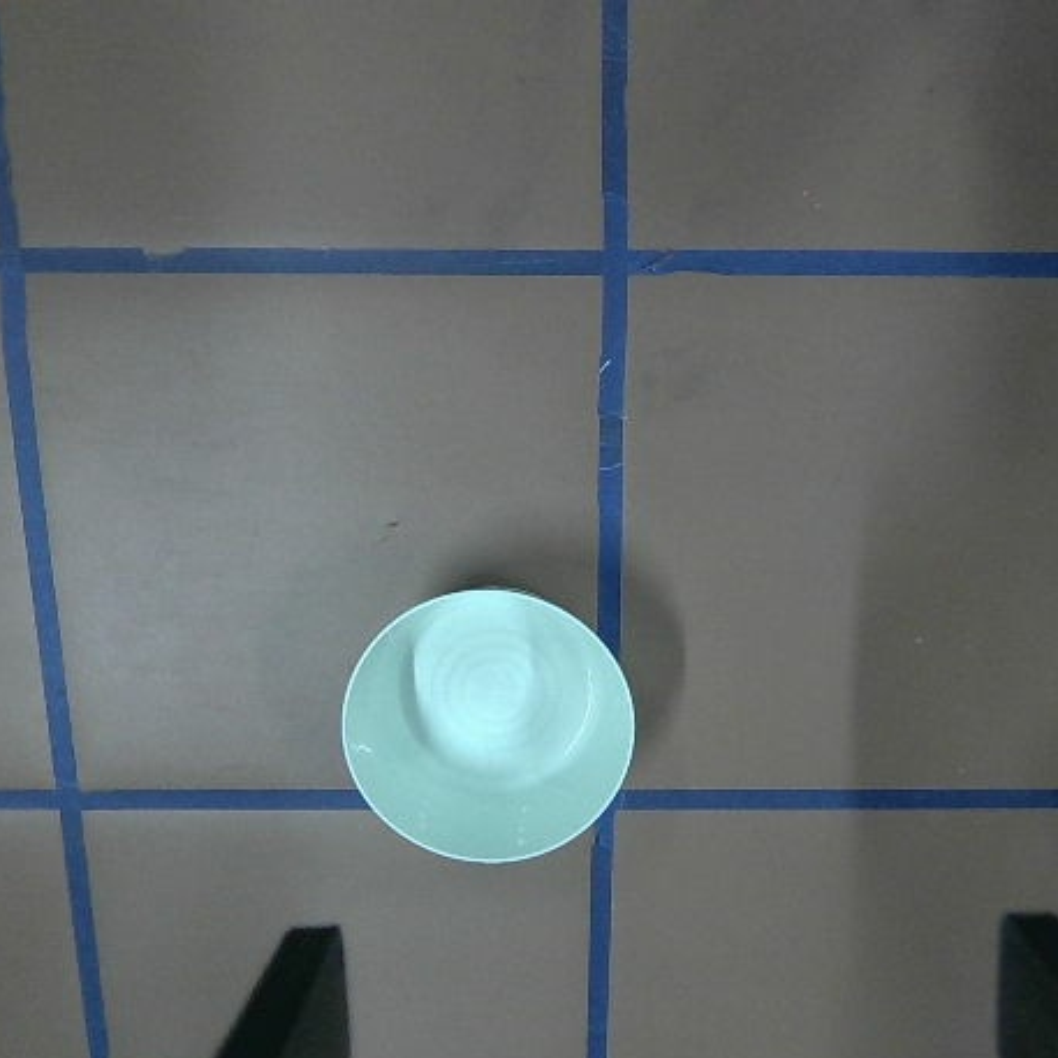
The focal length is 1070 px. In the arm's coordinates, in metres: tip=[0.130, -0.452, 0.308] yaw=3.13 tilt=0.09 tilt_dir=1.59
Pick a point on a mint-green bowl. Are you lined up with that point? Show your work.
Mint-green bowl: pixel (485, 700)
Where the gripper would land: (613, 558)
Error right in the image ≈ -0.059 m
Error up in the image ≈ -0.064 m
Image right, in the arm's axes = (cos(yaw), sin(yaw)) = (cos(3.13), sin(3.13)) = (-1.000, 0.012)
Image up, in the arm's axes = (-sin(yaw), cos(yaw)) = (-0.012, -1.000)
Move = error right · image right + error up · image up = -0.059 · (-1.000, 0.012) + (-0.064) · (-0.012, -1.000) = (0.060, 0.063) m
Target = tip + move = (0.130, -0.452) + (0.060, 0.063) = (0.190, -0.389) m
Distance to move = √(0.060² + 0.063²) = 0.087 m
Lined up (within 0.02 m)? 0.087 ≥ 0.02, so no
